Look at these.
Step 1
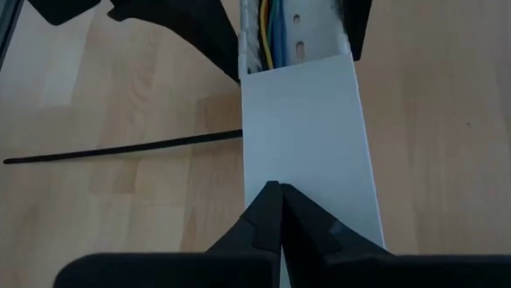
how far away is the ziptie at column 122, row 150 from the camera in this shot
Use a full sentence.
As far as I can tell, the ziptie at column 122, row 150 is 8.0 in from the camera.
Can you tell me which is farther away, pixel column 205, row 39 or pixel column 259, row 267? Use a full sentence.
For pixel column 205, row 39 versus pixel column 259, row 267, the deeper object is pixel column 205, row 39.
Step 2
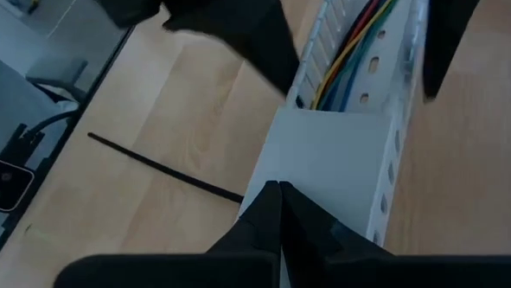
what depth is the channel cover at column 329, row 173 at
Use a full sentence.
In camera coordinates, the channel cover at column 329, row 173 has a depth of 3.9 in.
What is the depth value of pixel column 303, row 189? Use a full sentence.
From the lens, pixel column 303, row 189 is about 4.0 in away.
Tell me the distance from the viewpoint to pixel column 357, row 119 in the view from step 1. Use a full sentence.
Measured from the camera, pixel column 357, row 119 in the view from step 1 is 4.1 in away.
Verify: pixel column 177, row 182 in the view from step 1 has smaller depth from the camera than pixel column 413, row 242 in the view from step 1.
No.
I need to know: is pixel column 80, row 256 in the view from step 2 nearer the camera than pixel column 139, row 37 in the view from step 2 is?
Yes.
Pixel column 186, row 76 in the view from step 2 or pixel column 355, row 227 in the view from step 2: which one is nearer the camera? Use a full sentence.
Pixel column 186, row 76 in the view from step 2 and pixel column 355, row 227 in the view from step 2 differ in depth, and the closer of them is pixel column 355, row 227 in the view from step 2.
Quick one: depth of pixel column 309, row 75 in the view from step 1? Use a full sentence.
The distance from the camera to pixel column 309, row 75 in the view from step 1 is 4.5 in.
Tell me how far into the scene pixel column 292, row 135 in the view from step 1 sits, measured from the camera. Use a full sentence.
Pixel column 292, row 135 in the view from step 1 has a depth from the camera of 4.3 in.
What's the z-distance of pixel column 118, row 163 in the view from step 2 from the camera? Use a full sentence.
Pixel column 118, row 163 in the view from step 2 sits 9.5 in from the camera.
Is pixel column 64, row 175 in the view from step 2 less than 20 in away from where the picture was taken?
Yes.
